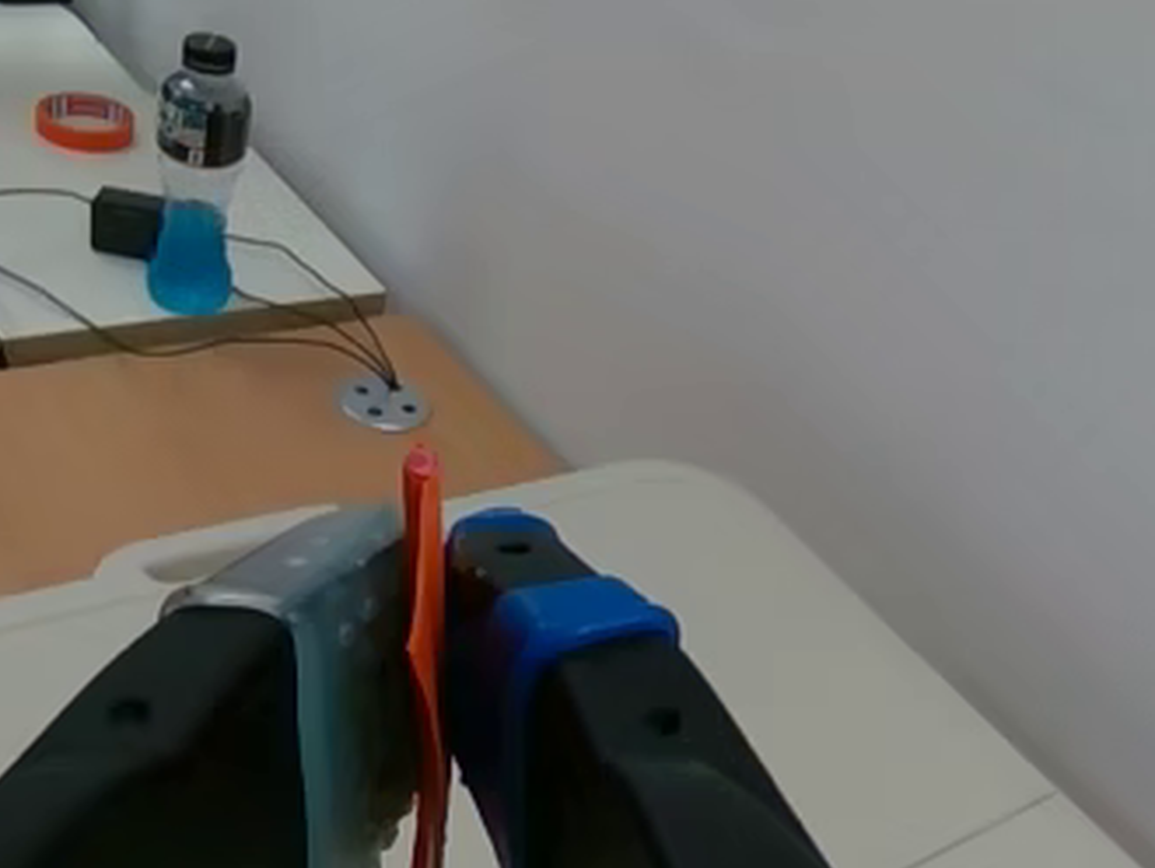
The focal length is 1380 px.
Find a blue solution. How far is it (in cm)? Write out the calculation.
Location: (187, 274)
Edges: (190, 204), (190, 313)
Size in pixels = 313 - 204 = 109 px
True size: about 8.7 cm
Distance = focal length * true size / size in pixels = 1380 * 8.7 / 109 = 110.1 cm
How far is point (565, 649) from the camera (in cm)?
10.0
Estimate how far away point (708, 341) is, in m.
0.93
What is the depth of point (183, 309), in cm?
111.9
